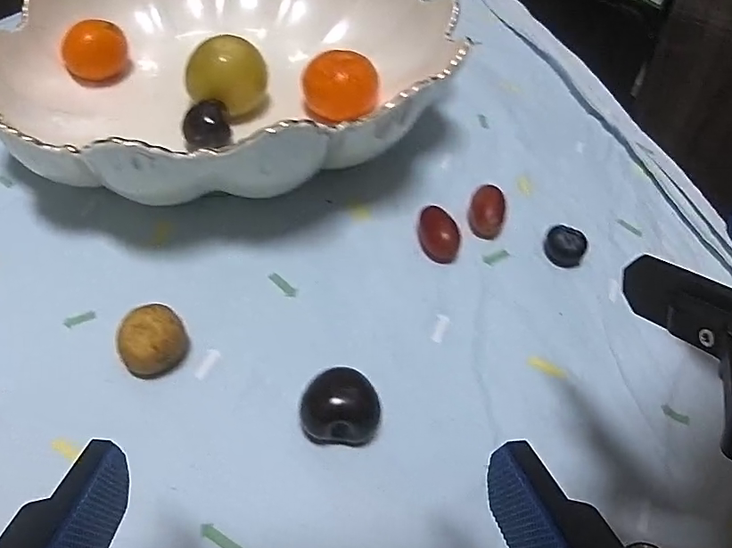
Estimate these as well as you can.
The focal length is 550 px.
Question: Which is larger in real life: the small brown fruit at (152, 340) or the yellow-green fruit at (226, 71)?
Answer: The yellow-green fruit

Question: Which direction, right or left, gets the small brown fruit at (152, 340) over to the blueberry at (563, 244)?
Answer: Right

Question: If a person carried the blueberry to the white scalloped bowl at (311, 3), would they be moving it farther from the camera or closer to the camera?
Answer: Farther

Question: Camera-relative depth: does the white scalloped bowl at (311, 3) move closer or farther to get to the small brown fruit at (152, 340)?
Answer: Closer

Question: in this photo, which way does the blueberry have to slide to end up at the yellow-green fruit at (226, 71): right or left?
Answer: Left

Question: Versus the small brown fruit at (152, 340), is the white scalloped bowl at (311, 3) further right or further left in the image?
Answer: Right

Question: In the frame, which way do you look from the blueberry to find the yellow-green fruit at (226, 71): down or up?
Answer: Up

